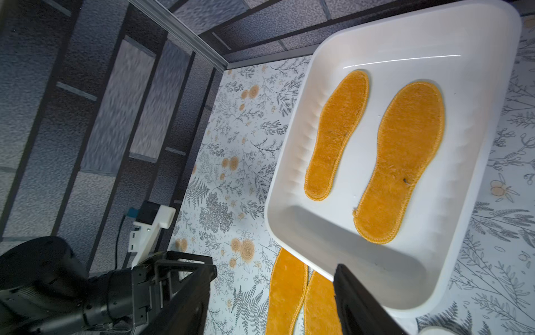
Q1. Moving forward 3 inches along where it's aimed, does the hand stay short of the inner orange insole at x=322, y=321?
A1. yes

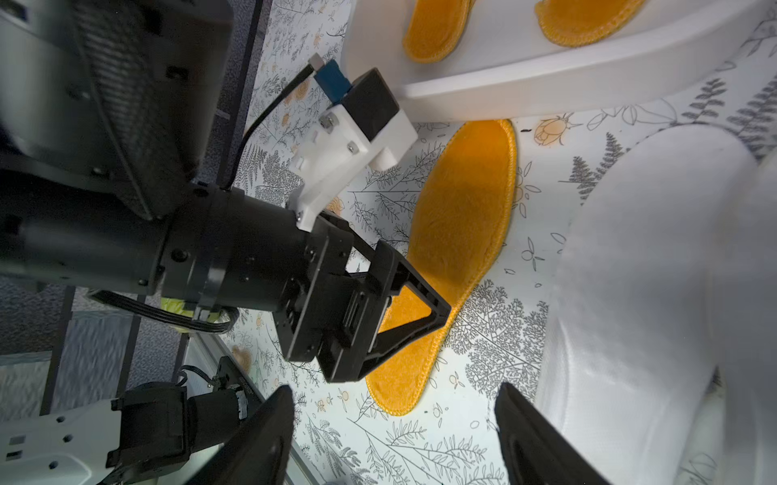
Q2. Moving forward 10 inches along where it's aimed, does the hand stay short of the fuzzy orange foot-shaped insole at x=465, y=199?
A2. no

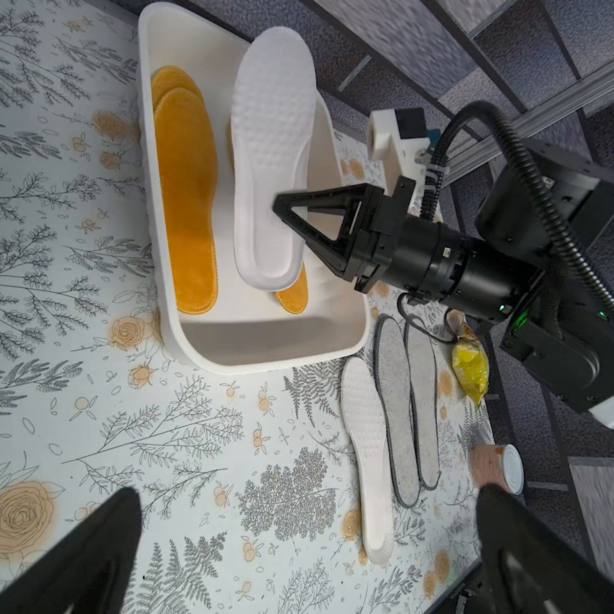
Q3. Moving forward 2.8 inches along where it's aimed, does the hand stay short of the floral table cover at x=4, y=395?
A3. yes

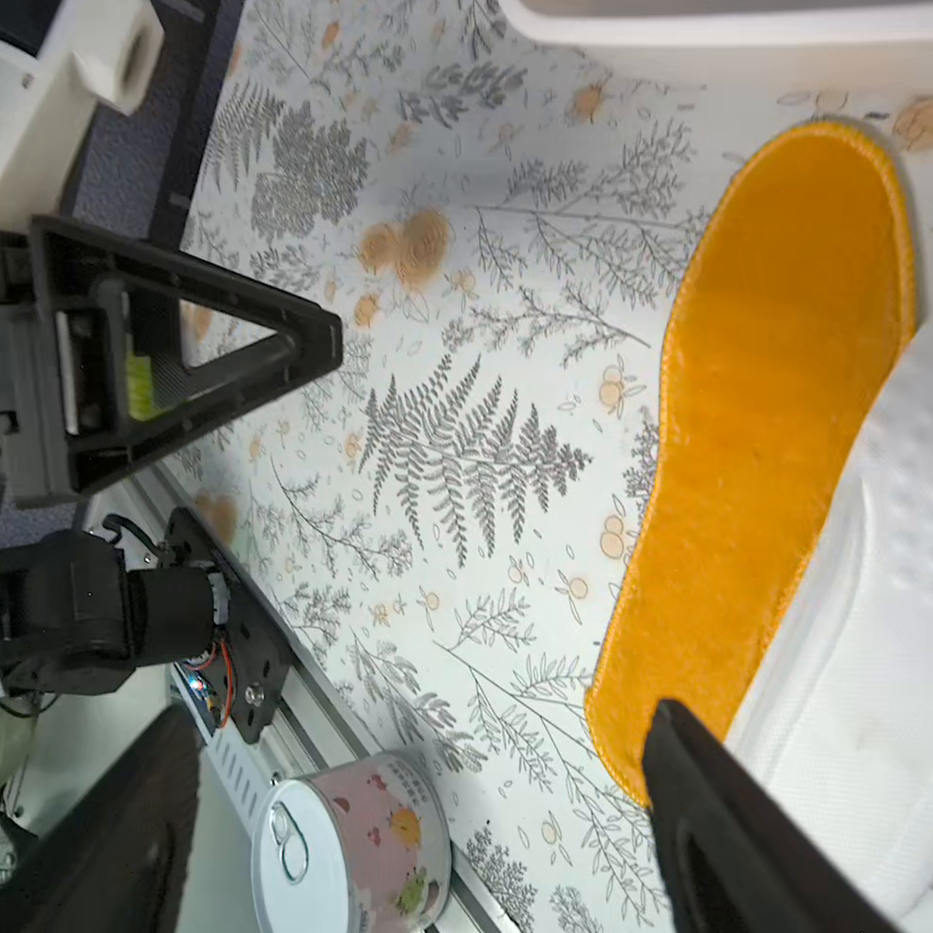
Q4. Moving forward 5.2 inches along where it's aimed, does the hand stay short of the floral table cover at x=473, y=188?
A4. yes

